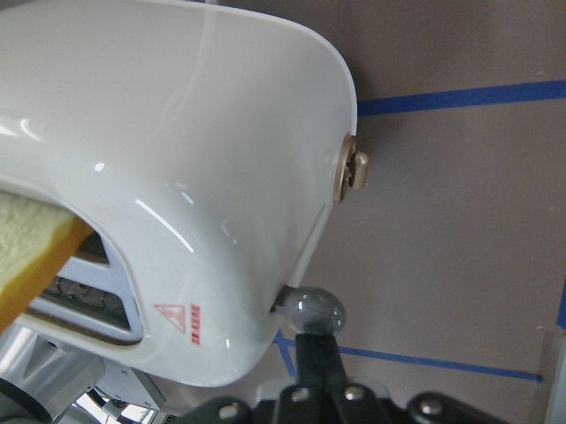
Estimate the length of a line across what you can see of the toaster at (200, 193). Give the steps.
Physical span ~ 14.6 cm
Opposite edges: (16, 193), (342, 193)
Apparent span = 342 - 16 = 326 px
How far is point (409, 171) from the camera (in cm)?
26.3
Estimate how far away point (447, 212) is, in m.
0.272
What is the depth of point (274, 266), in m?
0.153
